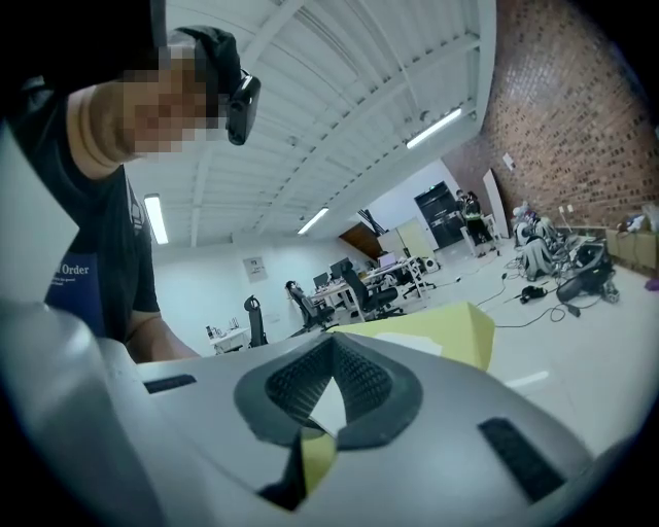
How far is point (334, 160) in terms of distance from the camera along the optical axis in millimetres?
2638

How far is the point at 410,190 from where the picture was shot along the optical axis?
666.9 cm

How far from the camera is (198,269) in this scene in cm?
271.7

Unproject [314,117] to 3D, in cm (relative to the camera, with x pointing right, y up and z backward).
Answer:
(-22.9, 187.2, -164.4)

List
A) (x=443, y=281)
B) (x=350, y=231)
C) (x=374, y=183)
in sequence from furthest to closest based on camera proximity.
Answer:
(x=350, y=231)
(x=374, y=183)
(x=443, y=281)

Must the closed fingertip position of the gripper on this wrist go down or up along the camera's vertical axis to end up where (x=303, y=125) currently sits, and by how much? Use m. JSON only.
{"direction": "up", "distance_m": 1.853}

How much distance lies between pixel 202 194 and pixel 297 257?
117.91 inches

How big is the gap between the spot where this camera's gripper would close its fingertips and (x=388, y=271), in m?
2.423

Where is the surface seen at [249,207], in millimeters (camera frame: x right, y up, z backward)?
(-1708, 1063, -2935)

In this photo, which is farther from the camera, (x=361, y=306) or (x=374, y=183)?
(x=374, y=183)

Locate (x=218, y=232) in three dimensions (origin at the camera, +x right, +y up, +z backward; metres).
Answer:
(-2.676, 0.624, -3.189)

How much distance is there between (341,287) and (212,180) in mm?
2883

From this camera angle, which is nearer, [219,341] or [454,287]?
[219,341]

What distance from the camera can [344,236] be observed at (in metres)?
5.865

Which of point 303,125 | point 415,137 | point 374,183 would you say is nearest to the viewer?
point 303,125

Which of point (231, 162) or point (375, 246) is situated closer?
point (231, 162)

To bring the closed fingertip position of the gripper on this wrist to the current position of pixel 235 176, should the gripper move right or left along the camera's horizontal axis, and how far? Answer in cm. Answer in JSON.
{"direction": "left", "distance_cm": 150.1}

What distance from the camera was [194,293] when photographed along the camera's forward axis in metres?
2.494

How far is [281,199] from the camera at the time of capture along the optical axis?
2.918 m

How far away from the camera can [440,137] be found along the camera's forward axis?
2.486 metres

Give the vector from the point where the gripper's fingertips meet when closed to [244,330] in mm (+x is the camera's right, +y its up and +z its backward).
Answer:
(-1316, -1049, -1948)

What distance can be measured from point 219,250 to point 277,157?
2.489m

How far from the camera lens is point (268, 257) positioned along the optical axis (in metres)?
3.884

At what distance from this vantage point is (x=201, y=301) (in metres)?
2.541

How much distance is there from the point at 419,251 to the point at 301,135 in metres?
5.240

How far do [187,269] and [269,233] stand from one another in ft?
7.403

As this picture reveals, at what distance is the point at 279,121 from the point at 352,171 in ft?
6.628
